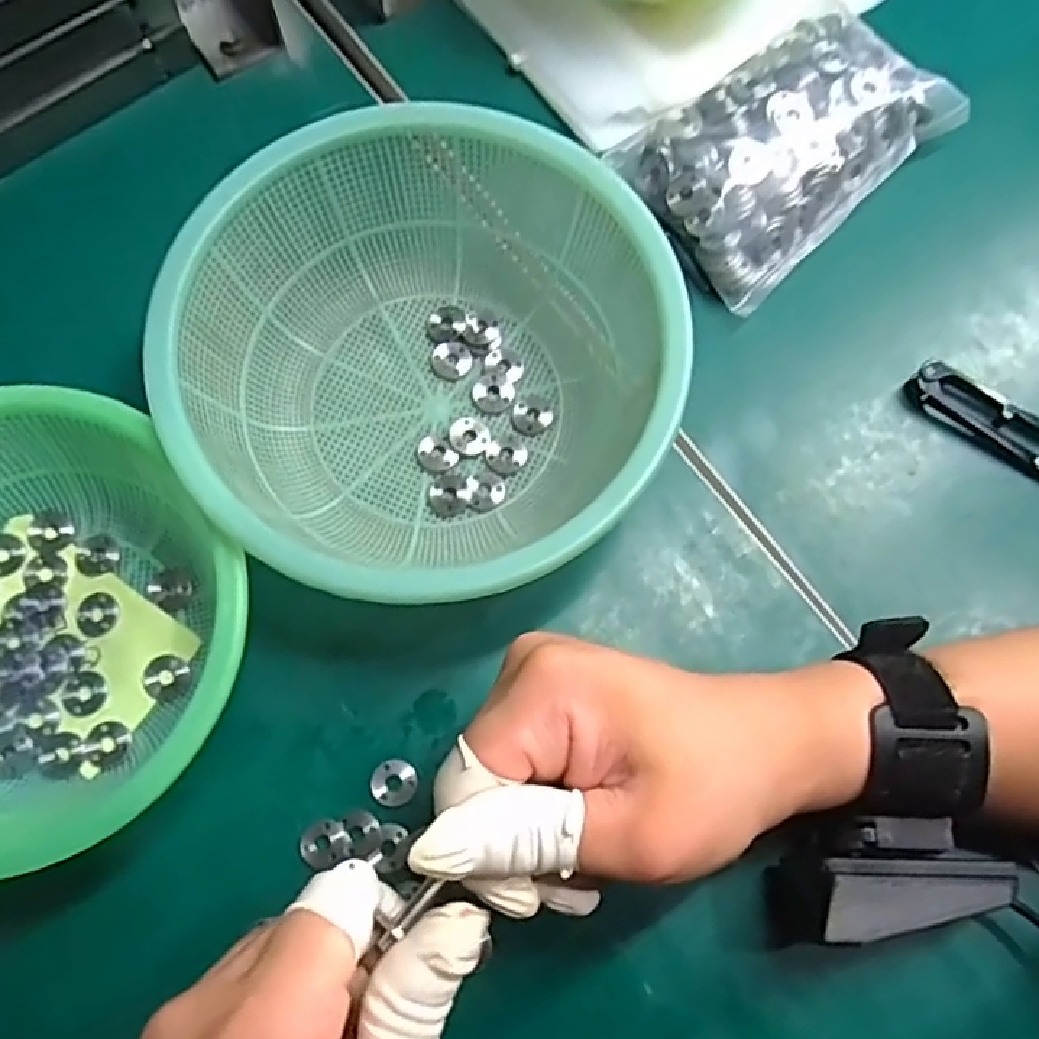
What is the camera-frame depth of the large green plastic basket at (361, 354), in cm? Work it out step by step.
Edge pixels: (142, 351), (694, 351)
Physical size across the line of sight ≈ 21.3 cm
Size in pixels = 694 − 142 = 552 px
Focal length ≈ 810 px
Depth = focal length × physical size / size in pixels = 810 × 21.3 / 552 = 31.3 cm
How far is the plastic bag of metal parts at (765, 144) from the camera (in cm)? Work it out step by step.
Edge pixels: (698, 286), (934, 73)
Physical size across the line of sight ≈ 14.2 cm
Size in pixels = √((934 − 698)² + (286 − 73)²) = 318 px
Depth = focal length × physical size / size in pixels = 810 × 14.2 / 318 = 36.2 cm
